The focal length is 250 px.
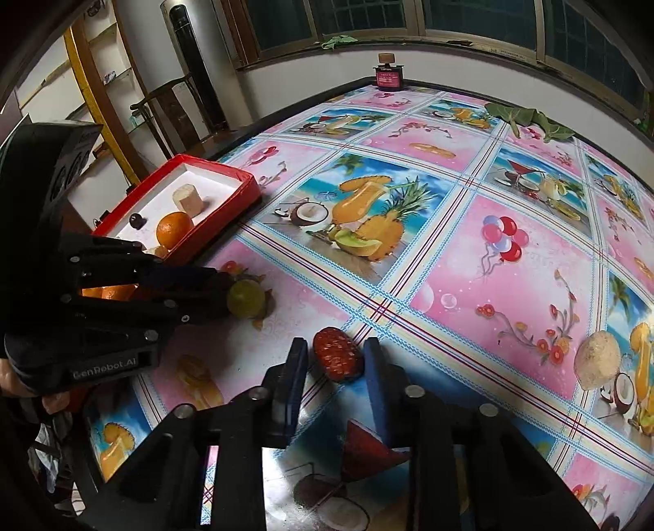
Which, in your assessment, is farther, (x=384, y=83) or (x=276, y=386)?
(x=384, y=83)

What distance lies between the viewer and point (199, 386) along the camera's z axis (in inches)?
5.13

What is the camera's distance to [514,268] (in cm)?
13.9

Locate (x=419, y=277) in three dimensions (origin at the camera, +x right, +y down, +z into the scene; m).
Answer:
(0.053, -0.002, 0.150)

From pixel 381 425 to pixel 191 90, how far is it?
1979 millimetres

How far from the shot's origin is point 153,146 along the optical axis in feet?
4.404

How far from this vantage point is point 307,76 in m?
1.205

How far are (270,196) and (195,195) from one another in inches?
3.10

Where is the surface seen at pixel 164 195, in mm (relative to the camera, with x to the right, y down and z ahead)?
(-234, -119, 275)

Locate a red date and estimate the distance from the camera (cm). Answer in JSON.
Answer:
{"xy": [339, 360], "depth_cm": 11.3}

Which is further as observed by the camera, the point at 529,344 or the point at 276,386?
the point at 529,344

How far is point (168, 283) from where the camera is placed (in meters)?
0.139

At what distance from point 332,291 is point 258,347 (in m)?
0.056

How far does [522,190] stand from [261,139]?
35.4 centimetres

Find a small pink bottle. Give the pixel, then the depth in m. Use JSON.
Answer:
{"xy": [388, 77], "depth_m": 0.386}

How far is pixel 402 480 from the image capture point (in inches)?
3.45

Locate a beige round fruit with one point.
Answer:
(596,360)

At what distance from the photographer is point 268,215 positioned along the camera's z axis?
0.695 ft

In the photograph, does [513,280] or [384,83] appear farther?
[384,83]

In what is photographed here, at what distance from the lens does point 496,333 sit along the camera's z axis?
0.391ft
